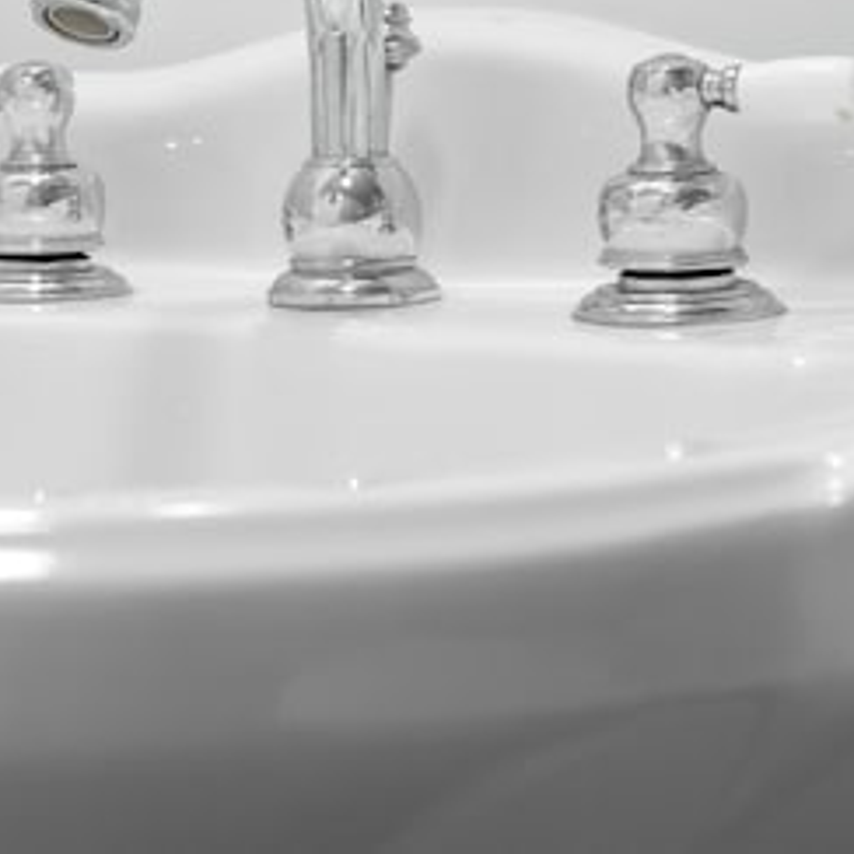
<question>the depth at the faucet base at <677, 302>?</question>
<answer>approximately 111 centimeters</answer>
<question>how wide the faucet handle at <694, 194> is?</question>
<answer>approximately 9 centimeters</answer>
<question>How big is the faucet base at <677, 302> along its longest side?</question>
<answer>approximately 6 centimeters</answer>
